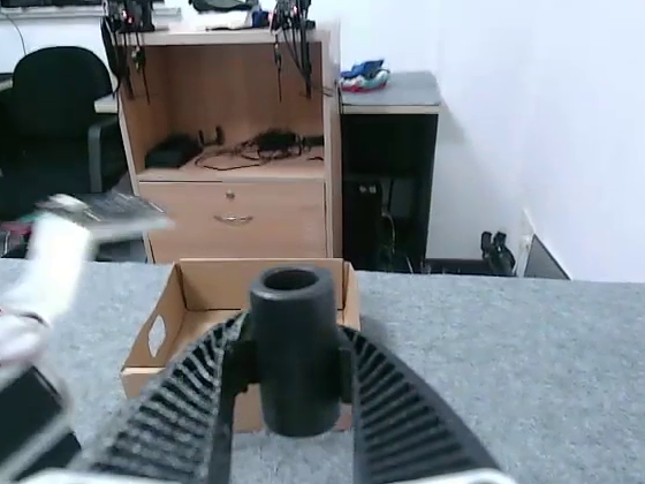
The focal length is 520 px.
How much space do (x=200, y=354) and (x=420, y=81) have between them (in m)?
1.57

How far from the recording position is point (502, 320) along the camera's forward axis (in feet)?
1.78

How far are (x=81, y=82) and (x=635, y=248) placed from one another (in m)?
1.46

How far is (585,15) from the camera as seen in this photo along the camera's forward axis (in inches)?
44.34

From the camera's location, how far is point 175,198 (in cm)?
126.0

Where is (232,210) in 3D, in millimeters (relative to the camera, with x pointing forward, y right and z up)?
(1254, -217, 76)

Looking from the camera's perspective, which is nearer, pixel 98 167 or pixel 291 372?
pixel 291 372

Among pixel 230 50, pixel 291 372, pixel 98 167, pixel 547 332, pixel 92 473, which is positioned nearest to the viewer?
pixel 92 473

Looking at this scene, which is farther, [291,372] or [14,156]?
[14,156]

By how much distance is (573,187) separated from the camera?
3.903 ft

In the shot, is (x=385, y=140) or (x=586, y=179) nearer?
(x=586, y=179)

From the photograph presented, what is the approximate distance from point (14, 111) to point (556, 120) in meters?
1.53

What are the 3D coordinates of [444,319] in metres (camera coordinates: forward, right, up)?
(0.552, 0.129, -0.082)

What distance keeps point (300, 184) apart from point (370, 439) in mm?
1140

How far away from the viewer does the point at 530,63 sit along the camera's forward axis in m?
1.44

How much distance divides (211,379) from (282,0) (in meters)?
1.18

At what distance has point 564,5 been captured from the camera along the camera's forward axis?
4.063 ft

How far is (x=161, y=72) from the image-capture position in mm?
1375

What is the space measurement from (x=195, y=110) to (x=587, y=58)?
3.164 feet

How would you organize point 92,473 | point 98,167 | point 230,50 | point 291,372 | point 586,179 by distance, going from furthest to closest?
point 98,167, point 230,50, point 586,179, point 291,372, point 92,473

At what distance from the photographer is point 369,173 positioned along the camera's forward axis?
1584mm

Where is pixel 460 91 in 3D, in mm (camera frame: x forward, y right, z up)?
(1514, 398, 435)

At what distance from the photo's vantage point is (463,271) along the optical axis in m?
1.63
